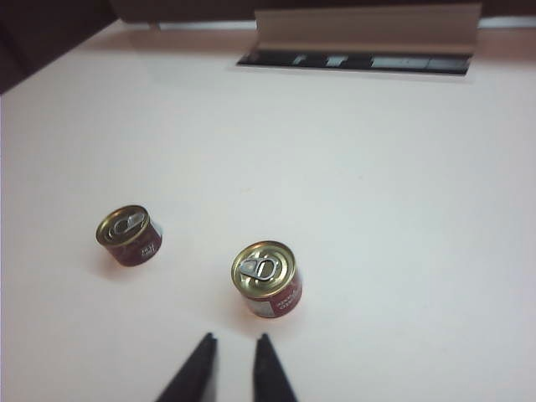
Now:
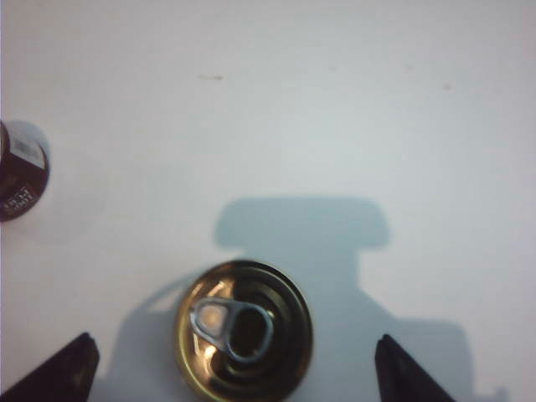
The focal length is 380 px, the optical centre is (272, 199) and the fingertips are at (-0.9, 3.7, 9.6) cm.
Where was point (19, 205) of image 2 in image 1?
[148, 252]
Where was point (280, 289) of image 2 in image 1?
[282, 253]
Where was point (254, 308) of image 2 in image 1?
[269, 259]
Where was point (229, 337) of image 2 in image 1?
[256, 271]
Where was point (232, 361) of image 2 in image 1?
[258, 281]
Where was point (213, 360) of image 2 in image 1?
[249, 282]
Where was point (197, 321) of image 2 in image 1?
[242, 268]
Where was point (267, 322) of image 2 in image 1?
[274, 264]
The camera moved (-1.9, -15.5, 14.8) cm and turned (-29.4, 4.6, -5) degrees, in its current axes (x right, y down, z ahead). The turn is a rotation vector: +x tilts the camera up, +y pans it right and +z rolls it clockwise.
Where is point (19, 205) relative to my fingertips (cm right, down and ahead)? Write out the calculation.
In image 1: (148, 252)
Lens distortion: small
With the camera's turn undone = (148, 252) rotated by (29.4, -4.6, 5) degrees = (107, 34)
Disparity in y = 34 - 205 = -171 px
Pixels from centre = 34 - 199 = -165 px
Depth = (focal length * move down - pixels from centre * move ahead) / disparity = (380 * (-15.5) - (-165) * 14.8) / (-171) = (-5890 - (-2442)) / (-171) = -3448 / (-171) = 20.2 cm
Right of the camera = (x - centre x) * depth / focal length = (19 - 272) * 20.2 / 380 = -13.4 cm
Down from the camera = (y - centre y) * depth / focal length = (205 - 199) * 20.2 / 380 = 0.3 cm
Offset = (right, down, depth) - fingertips = (-13.4, 0.3, 20.2) - (-0.9, 3.7, 9.6) = (-12.5, -3.4, 10.6) cm
Between the fingers? no
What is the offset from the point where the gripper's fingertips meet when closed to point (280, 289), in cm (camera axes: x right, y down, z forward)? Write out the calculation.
In image 1: (282, 253)
Lens distortion: small
With the camera's turn undone = (282, 253) rotated by (29.4, -4.6, 5) degrees = (254, 50)
Disparity in y = 50 - 289 = -239 px
Pixels from centre = 50 - 199 = -149 px
Depth = (focal length * move down - pixels from centre * move ahead) / disparity = (380 * (-15.5) - (-149) * 14.8) / (-239) = (-5890 - (-2205.2)) / (-239) = -3684.8 / (-239) = 15.4 cm
Right of the camera = (x - centre x) * depth / focal length = (280 - 272) * 15.4 / 380 = 0.3 cm
Down from the camera = (y - centre y) * depth / focal length = (289 - 199) * 15.4 / 380 = 3.6 cm
Offset = (right, down, depth) - fingertips = (0.3, 3.6, 15.4) - (-0.9, 3.7, 9.6) = (1.2, -0.1, 5.8) cm
Between the fingers? no
